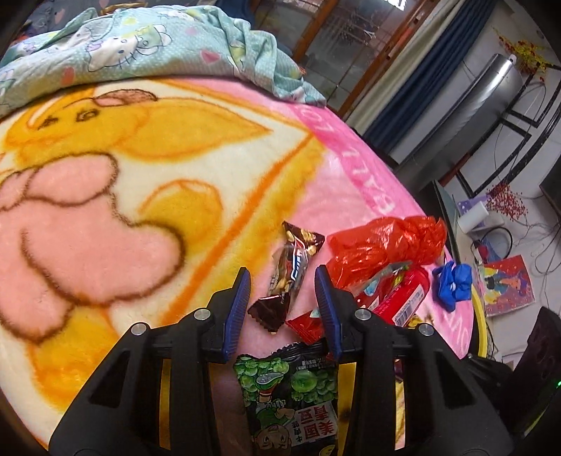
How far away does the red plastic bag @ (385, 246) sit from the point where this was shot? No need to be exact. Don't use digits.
One hundred thirty-three millimetres
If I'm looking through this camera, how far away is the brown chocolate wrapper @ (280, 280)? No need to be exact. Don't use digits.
One hundred seventeen millimetres
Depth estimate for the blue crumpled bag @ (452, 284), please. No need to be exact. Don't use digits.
One hundred ninety-five millimetres
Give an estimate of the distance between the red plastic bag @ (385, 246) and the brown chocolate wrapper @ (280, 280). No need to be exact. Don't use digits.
Seventy-five millimetres
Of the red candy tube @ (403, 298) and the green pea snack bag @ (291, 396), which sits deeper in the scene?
The red candy tube
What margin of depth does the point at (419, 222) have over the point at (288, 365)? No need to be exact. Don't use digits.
Seventy-three millimetres
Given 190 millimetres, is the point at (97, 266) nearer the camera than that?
Yes
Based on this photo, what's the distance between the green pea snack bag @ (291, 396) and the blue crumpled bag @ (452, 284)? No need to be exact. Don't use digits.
Two hundred thirty-seven millimetres
